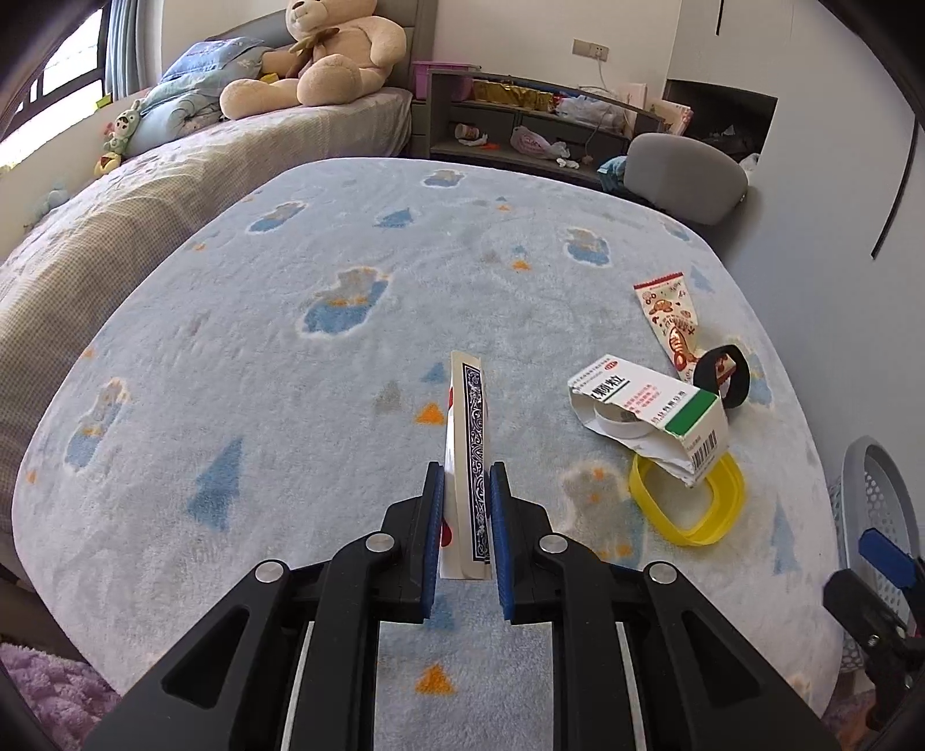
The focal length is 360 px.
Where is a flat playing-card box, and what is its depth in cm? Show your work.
Pixel: (467, 439)
Edges: (444, 465), (486, 465)
Size in the image = 486 - 444 = 42 px
True size ≈ 1.5 cm
Depth = focal length * true size / size in the image = 360 * 1.5 / 42 = 12.9 cm
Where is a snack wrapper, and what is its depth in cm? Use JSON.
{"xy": [670, 323], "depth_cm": 23.6}
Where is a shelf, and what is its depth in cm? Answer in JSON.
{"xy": [520, 124], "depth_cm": 114.7}
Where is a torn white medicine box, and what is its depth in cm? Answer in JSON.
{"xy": [653, 413], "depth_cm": 14.7}
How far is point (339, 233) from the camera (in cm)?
30.8
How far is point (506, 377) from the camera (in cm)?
21.1
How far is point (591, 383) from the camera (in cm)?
18.3
